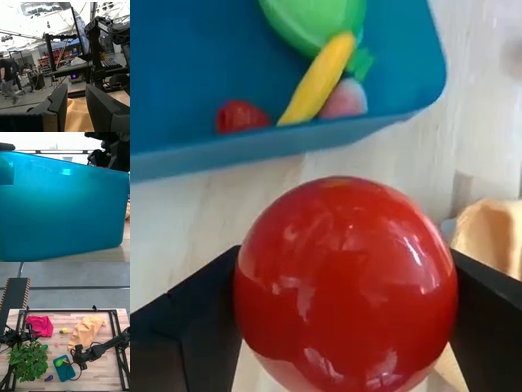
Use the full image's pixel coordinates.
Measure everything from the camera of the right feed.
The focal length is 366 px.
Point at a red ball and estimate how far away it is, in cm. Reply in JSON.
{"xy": [345, 287], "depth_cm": 7.3}
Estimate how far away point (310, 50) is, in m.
0.176
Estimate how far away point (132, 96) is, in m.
0.179
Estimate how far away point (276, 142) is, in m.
0.145
